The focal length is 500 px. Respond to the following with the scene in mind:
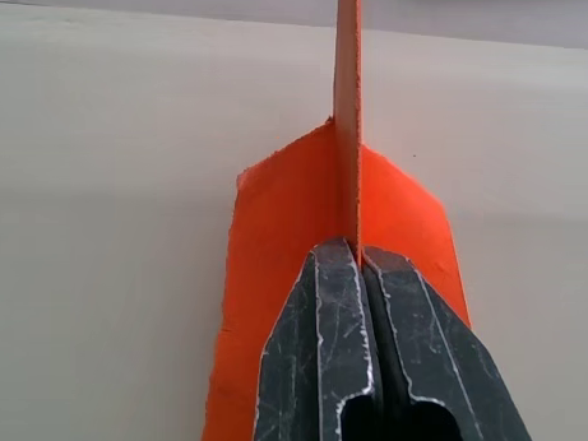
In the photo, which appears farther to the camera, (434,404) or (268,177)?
(268,177)

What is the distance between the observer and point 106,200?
149mm

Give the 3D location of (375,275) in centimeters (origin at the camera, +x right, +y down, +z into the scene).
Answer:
(1.3, 0.8, 7.6)

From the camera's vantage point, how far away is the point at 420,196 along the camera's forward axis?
0.488ft

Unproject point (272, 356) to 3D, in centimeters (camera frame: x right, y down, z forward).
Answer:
(-0.3, 1.7, 6.6)

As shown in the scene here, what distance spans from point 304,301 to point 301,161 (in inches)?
2.53

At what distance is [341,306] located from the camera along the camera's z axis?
0.069 metres

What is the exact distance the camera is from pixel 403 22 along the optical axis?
188 millimetres

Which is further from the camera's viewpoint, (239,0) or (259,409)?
(239,0)

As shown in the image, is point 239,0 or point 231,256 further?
point 239,0

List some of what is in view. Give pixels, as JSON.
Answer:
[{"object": "paper airplane", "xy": [346, 200]}]

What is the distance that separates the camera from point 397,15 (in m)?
0.189

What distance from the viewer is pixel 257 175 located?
0.145 metres

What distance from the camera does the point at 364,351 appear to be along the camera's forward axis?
0.063 m

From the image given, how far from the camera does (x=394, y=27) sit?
0.187 m

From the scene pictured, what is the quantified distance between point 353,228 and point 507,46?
5.61 inches

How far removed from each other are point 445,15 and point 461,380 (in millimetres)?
170

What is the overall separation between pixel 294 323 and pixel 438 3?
170 mm
